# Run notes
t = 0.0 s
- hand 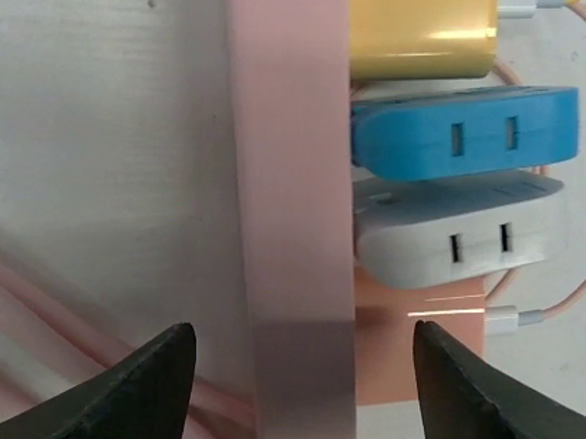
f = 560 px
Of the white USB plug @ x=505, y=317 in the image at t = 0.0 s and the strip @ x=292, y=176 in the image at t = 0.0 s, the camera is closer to the strip.
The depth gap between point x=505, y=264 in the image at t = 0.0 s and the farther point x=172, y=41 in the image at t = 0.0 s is 3.0 cm.
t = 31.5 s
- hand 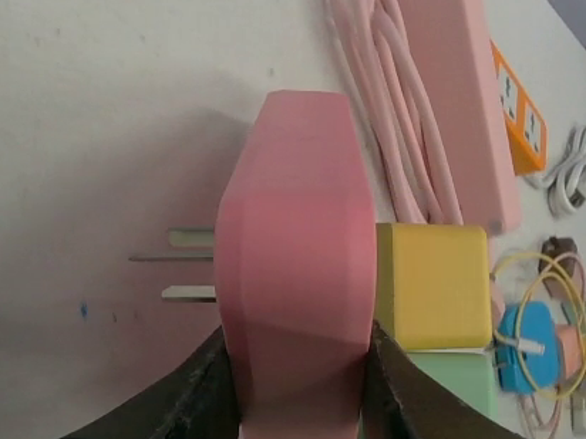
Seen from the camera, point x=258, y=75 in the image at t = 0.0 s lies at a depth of 12.3 cm.
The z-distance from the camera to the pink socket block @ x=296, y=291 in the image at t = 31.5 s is 10.6 cm.
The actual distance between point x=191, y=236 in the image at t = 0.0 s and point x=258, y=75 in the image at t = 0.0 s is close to 6.8 cm.
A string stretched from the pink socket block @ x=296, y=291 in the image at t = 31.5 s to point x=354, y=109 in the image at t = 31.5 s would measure 20.9 cm.
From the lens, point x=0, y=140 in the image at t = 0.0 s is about 15.0 cm away.
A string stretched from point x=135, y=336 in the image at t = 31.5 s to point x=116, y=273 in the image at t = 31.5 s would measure 2.2 cm.
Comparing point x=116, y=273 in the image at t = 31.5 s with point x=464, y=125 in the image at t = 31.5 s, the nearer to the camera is point x=116, y=273 in the image at t = 31.5 s.
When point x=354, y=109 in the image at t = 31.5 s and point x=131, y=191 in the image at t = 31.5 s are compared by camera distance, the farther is point x=354, y=109 in the image at t = 31.5 s.
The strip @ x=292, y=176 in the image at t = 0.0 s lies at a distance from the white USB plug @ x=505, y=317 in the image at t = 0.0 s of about 9.0 cm.
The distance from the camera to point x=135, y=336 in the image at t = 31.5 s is 19.0 cm.
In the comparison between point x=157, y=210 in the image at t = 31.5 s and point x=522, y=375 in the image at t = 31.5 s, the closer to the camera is point x=157, y=210 in the image at t = 31.5 s.
